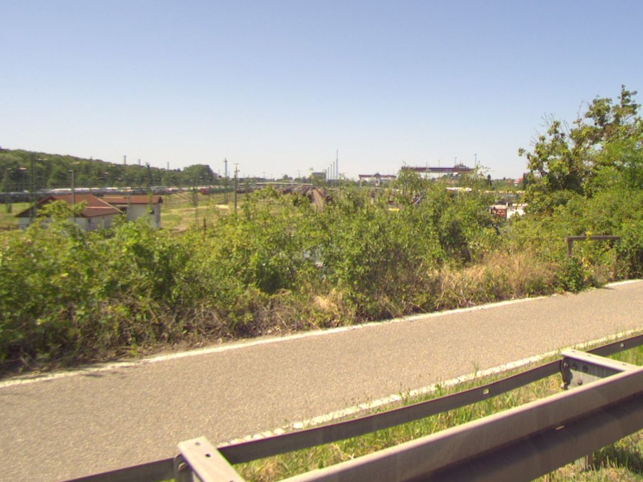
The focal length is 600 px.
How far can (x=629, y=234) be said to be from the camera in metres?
10.4

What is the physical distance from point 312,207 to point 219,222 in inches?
43.6

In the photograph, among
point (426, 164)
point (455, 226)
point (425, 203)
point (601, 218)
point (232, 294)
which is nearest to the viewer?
point (232, 294)

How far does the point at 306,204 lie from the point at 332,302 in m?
1.29

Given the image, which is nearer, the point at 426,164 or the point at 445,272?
the point at 445,272

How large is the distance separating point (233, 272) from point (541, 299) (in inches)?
165

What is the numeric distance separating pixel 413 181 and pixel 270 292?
3861 mm

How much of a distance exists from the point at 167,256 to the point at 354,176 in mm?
3236

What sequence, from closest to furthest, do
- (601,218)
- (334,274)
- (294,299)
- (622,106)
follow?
1. (294,299)
2. (334,274)
3. (601,218)
4. (622,106)

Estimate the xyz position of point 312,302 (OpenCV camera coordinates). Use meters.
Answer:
(-0.08, 0.63, 6.48)

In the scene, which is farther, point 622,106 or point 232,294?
point 622,106

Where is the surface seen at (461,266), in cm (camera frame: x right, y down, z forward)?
(211, 38, 880)

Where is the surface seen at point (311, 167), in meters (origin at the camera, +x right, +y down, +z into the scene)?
(-0.10, -0.84, 7.12)

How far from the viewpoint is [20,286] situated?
535 centimetres

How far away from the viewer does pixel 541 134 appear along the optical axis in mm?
18579

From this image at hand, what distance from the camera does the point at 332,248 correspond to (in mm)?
6830

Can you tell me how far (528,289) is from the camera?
8348 mm

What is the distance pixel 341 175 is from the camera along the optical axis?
8.38 metres

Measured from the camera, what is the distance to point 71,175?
57001 mm

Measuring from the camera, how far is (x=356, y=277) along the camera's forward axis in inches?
279

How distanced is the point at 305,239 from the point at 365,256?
2.46 feet

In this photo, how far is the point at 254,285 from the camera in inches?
244

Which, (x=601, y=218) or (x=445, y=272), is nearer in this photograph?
(x=445, y=272)
